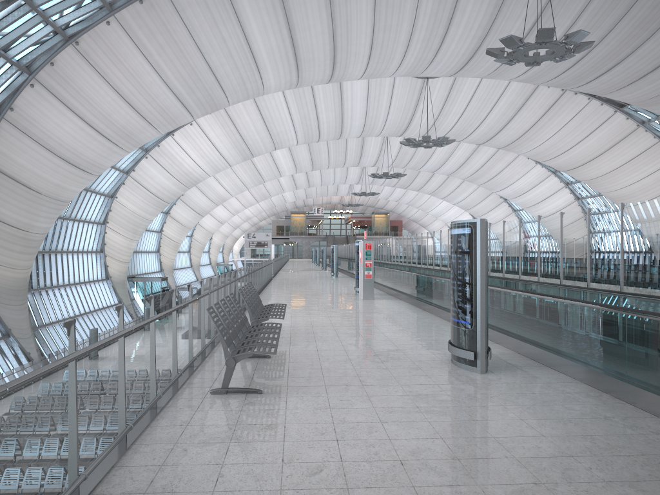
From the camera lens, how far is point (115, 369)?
435 cm

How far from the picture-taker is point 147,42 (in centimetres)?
2492

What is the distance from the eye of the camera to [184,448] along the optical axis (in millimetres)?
4285

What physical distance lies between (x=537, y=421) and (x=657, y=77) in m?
32.2

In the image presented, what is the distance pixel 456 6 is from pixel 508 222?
1727 centimetres

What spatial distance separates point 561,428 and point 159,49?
25.0 meters

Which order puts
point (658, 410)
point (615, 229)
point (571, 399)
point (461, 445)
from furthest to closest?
point (615, 229) > point (571, 399) > point (658, 410) > point (461, 445)

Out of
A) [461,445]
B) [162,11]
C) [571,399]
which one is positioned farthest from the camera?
[162,11]

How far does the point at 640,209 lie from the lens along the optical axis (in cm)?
806

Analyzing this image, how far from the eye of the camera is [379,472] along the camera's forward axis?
3.82 m

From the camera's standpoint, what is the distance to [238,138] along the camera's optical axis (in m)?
45.3

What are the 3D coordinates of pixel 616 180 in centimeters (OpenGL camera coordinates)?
(2469, 580, -4926)

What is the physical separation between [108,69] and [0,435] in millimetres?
25689

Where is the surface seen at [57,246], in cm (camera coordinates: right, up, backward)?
(-1792, 6, -3761)

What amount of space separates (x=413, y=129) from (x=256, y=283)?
3304cm

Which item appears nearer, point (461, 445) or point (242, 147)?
point (461, 445)

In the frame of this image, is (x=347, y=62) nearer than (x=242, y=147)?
Yes

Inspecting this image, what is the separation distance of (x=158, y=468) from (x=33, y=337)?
1425 mm

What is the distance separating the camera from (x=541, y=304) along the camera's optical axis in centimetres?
780

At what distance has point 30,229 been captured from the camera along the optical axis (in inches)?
1157

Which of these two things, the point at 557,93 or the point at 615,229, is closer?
the point at 615,229

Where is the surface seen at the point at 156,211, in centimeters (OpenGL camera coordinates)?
(-1466, 309, -4842)

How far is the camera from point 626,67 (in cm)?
3039
